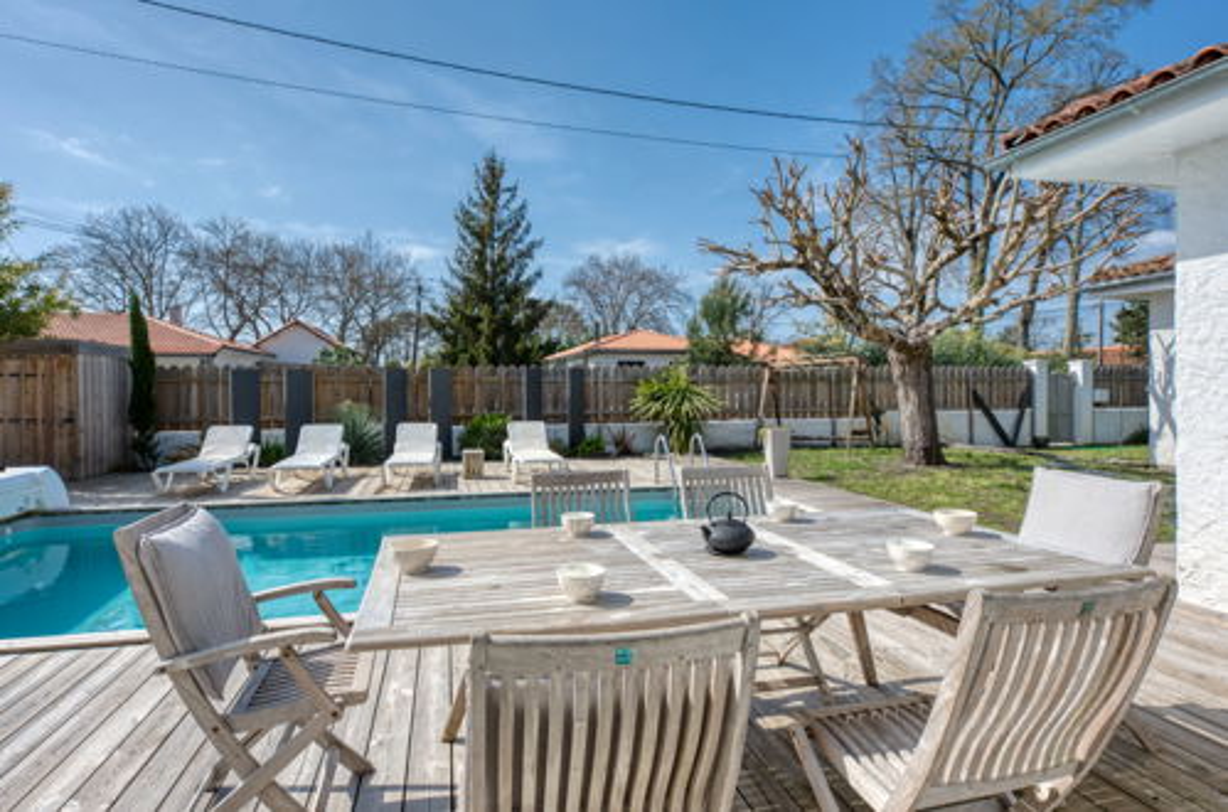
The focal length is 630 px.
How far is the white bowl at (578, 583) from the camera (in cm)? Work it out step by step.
Edge pixels: (556, 576), (605, 576)
True span ≈ 13.8 cm
Span in the image = 605 - 556 = 49 px
Distance from the camera = focal length * true span / span in the image = 630 * 13.8 / 49 = 177.4 cm
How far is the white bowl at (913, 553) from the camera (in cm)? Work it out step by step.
Edge pixels: (886, 550), (934, 550)
True span ≈ 15.7 cm
Span in the image = 934 - 886 = 48 px
Distance from the camera = focal length * true span / span in the image = 630 * 15.7 / 48 = 206.1 cm
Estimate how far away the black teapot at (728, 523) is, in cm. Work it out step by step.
Edge pixels: (727, 491), (727, 556)
True span ≈ 22.9 cm
Span in the image = 556 - 491 = 65 px
Distance from the camera = focal length * true span / span in the image = 630 * 22.9 / 65 = 222.0 cm
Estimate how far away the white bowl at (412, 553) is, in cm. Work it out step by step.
Edge pixels: (391, 550), (438, 550)
True span ≈ 15.0 cm
Span in the image = 438 - 391 = 47 px
Distance from the camera = focal length * true span / span in the image = 630 * 15.0 / 47 = 201.1 cm
